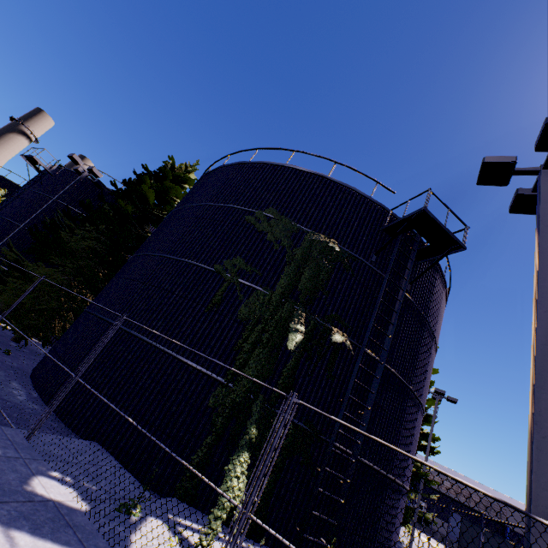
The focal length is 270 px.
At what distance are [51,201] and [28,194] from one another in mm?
10243

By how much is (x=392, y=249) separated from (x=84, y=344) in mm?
12245

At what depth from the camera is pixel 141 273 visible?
36.1ft

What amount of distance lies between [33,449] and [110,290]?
7.11 meters

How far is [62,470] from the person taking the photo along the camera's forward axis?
5.23 metres

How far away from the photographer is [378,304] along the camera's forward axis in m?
9.77

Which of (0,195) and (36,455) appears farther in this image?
(0,195)

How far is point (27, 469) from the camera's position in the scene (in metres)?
4.69

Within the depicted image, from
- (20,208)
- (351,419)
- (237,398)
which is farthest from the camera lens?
(20,208)

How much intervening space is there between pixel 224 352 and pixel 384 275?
6.74 m

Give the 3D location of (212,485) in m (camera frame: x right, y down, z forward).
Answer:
(-0.91, 3.14, 4.06)

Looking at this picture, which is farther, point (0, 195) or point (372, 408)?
point (0, 195)

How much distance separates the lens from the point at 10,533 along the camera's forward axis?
11.0 feet

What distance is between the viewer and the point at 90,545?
3.83 metres

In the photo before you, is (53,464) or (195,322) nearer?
(53,464)

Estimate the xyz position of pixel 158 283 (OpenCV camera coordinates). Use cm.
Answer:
(-427, 36, 1016)

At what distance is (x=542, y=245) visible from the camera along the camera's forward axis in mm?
5223

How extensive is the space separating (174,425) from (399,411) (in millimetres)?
7777

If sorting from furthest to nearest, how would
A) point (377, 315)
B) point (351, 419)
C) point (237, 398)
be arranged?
point (377, 315) → point (351, 419) → point (237, 398)

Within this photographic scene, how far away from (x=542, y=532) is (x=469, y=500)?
58702 millimetres

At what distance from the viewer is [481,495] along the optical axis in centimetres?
4288

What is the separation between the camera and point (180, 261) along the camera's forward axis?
10.5 meters

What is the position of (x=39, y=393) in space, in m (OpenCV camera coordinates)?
(-7.65, 3.90, 8.95)
